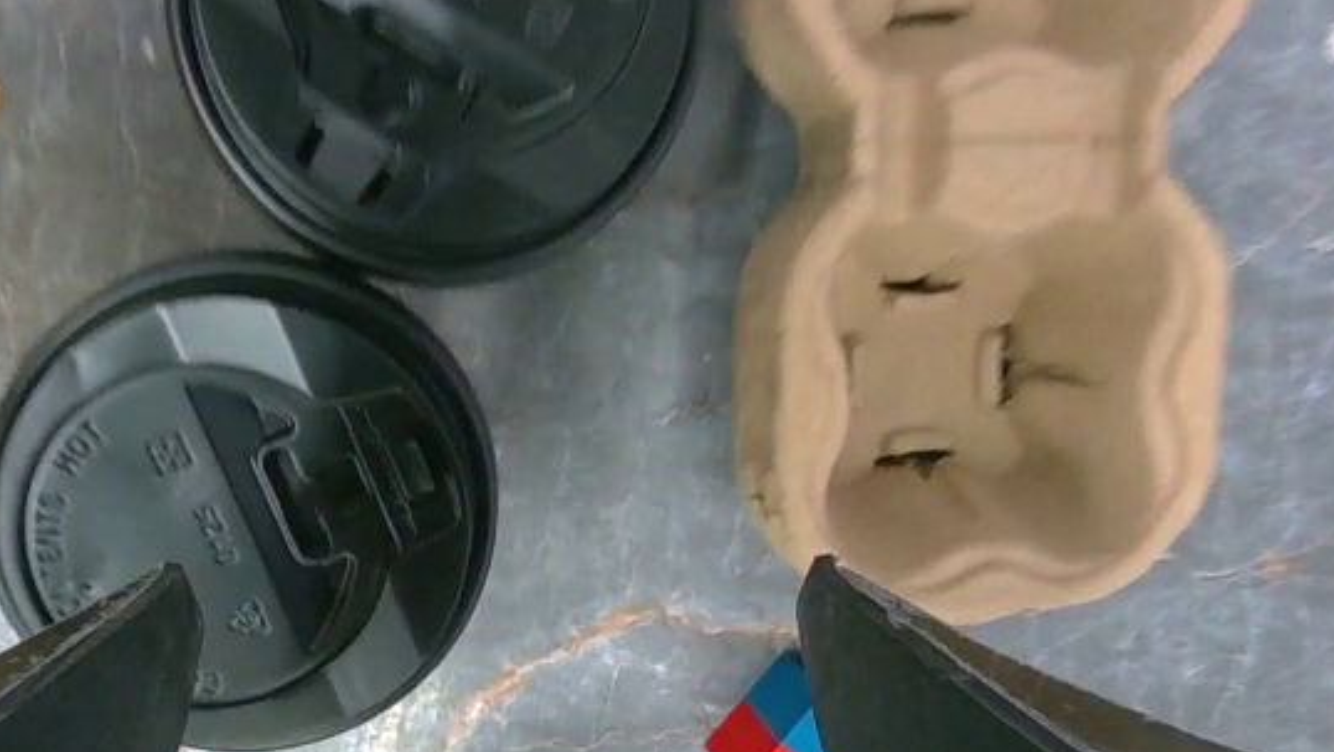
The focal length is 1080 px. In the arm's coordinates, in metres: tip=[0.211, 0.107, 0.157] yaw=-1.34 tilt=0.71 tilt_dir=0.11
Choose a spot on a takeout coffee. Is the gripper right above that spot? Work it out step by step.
Takeout coffee: at (236, 529)
Spot straight below the gripper: (478, 533)
Gap right in the image ≈ -0.041 m
Gap up in the image ≈ 0.000 m
Image right, in the arm's axes = (cos(yaw), sin(yaw)) = (cos(-1.34), sin(-1.34)) = (0.229, -0.973)
Image up, in the arm's axes = (-sin(yaw), cos(yaw)) = (0.973, 0.229)
Move = gap right × image right + gap up × image up = -0.041 × (0.229, -0.973) + 0.000 × (0.973, 0.229) = (-0.009, 0.040) m
Goal = tip + move = (0.211, 0.107) + (-0.009, 0.040) = (0.202, 0.147) m
Length of the move = √((-0.009)² + 0.040²) = 0.041 m
Lined up (within 0.02 m)? 0.041 ≥ 0.02, so no
